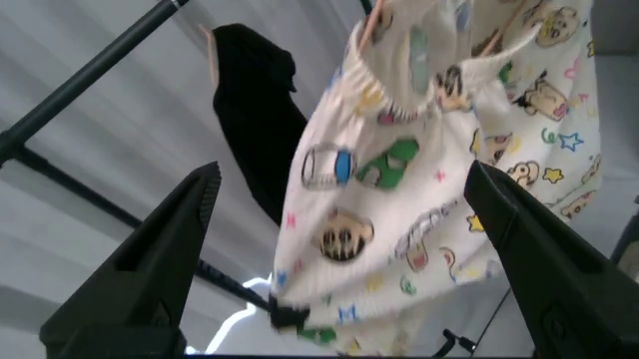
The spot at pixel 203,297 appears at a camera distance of 52.6 inches.
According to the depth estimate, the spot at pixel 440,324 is 42.4 inches from the camera.
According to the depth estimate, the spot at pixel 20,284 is 36.4 inches from the camera.
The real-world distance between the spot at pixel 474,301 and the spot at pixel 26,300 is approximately 54.7 inches.
